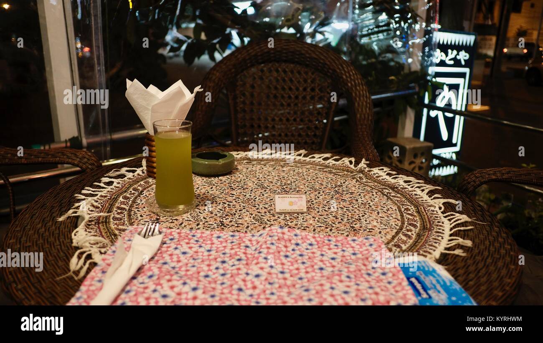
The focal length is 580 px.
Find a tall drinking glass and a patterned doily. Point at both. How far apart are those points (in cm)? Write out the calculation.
Tall drinking glass: pixel (173, 168), depth ≈ 97.5 cm
Patterned doily: pixel (256, 212), depth ≈ 101.8 cm
Gap in the image plane ≈ 15.9 cm
Depth gap = 101.8 - 97.5 = 4.3 cm
Straight-line distance = √(gap in the image plane² + depth gap²) = √(15.9² + 4.3²) = 16.5 cm
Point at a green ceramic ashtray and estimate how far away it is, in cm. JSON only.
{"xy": [212, 163], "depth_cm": 117.4}
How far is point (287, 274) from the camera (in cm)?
82.4
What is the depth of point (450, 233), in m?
0.946
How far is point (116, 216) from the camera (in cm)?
98.0
